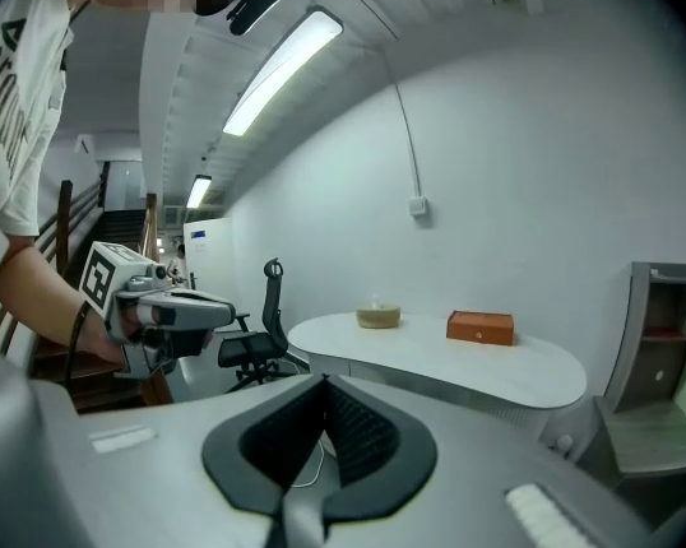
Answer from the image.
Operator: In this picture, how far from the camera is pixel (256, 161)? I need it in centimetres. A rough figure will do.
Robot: I'd estimate 212 centimetres.
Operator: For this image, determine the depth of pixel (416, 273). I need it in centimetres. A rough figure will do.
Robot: Around 102 centimetres.
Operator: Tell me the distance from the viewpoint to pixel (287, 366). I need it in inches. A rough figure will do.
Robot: About 75 inches.
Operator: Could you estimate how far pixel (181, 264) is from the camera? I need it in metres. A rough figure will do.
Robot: Roughly 3.02 metres from the viewpoint.
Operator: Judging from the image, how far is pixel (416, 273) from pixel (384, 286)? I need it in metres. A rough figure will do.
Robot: Approximately 0.22 metres.
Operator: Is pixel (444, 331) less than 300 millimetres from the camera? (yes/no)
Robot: no
